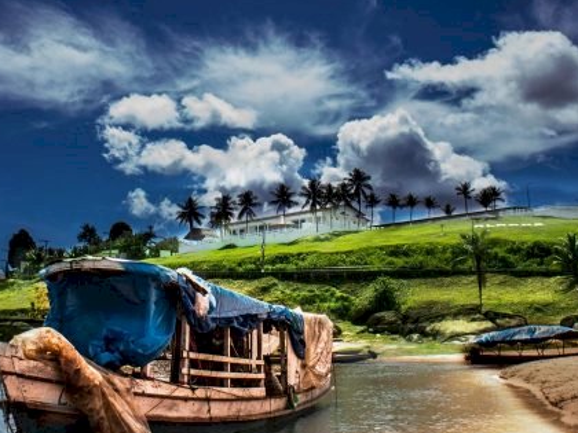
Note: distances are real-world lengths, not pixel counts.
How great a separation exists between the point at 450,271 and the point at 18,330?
47.5m

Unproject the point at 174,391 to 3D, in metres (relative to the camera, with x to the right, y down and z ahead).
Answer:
(-2.54, 3.86, 14.89)

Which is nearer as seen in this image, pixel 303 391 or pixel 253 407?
pixel 253 407

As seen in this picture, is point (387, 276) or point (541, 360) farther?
point (387, 276)

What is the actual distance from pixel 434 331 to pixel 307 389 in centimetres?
3633

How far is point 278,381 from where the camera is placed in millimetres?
22815

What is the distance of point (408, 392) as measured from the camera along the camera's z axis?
29.9m

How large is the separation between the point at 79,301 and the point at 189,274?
2594 mm

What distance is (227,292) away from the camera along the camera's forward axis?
59.5 ft

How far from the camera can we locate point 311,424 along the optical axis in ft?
71.1

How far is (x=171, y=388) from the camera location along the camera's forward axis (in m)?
14.8

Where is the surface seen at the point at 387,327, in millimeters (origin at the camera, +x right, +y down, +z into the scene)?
(8916, 10139, 61986)

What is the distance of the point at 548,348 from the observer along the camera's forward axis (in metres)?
44.2

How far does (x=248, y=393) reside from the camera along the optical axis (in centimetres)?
1887

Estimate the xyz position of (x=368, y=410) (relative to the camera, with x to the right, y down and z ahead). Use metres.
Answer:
(2.84, 7.00, 24.59)

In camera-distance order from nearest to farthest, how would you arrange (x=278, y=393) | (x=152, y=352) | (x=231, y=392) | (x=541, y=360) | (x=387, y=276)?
(x=152, y=352) < (x=231, y=392) < (x=278, y=393) < (x=541, y=360) < (x=387, y=276)

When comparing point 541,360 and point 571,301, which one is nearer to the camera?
point 541,360

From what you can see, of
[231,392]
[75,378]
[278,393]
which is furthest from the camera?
[278,393]

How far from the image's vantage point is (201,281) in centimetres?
1664

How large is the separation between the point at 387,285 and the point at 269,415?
4879 centimetres

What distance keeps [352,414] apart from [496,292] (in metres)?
49.6

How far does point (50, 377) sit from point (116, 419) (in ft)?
5.02

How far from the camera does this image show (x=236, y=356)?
64.9 ft
